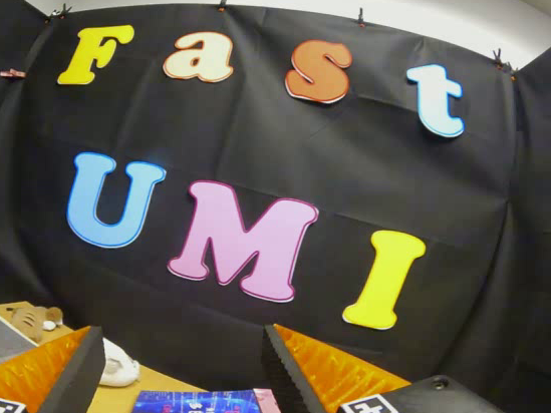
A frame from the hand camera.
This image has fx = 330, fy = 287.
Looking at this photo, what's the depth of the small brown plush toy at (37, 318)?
69.9cm

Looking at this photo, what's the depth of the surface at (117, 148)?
91.7cm

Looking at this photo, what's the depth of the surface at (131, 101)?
93.8cm

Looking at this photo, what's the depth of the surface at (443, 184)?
87.1cm

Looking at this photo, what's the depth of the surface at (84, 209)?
89.3cm

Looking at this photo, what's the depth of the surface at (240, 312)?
83.9cm

